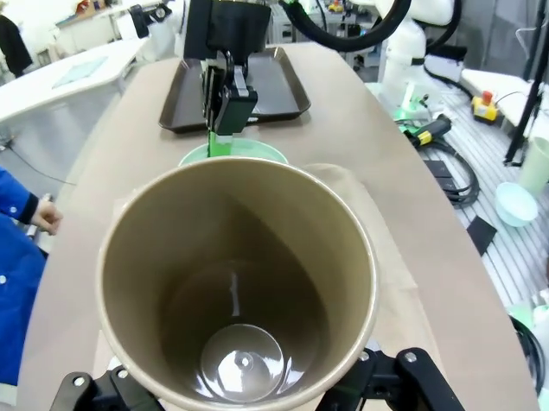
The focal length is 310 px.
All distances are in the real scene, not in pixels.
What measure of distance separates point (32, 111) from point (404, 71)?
1.258 m

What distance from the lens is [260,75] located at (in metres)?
0.717

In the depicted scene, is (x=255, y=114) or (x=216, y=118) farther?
(x=255, y=114)

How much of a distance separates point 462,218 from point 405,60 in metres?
0.464

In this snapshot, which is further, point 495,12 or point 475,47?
point 475,47

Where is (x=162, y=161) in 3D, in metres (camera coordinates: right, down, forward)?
(-0.188, -0.074, 0.504)

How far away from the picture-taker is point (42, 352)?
0.272 meters

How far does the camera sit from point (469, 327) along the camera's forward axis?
0.934 ft

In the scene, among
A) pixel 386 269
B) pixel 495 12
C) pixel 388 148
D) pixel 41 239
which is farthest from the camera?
pixel 495 12

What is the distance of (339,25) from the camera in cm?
226.4

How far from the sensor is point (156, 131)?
57.2 centimetres

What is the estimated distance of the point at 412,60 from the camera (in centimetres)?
74.9

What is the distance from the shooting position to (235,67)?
264 millimetres

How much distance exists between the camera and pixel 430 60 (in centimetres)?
194.3

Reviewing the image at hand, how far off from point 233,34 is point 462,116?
896 millimetres

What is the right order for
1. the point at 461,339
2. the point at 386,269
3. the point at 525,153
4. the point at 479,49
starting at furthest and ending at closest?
the point at 479,49 → the point at 525,153 → the point at 386,269 → the point at 461,339

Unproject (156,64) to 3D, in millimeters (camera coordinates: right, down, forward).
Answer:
(-366, -442, 860)

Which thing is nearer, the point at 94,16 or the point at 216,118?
the point at 216,118

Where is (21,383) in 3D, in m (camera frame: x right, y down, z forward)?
(-0.303, 0.212, 0.238)

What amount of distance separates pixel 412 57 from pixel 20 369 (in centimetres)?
104.5

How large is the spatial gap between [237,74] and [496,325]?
389mm

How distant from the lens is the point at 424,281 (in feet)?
1.089

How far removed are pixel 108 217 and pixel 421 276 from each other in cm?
43.5
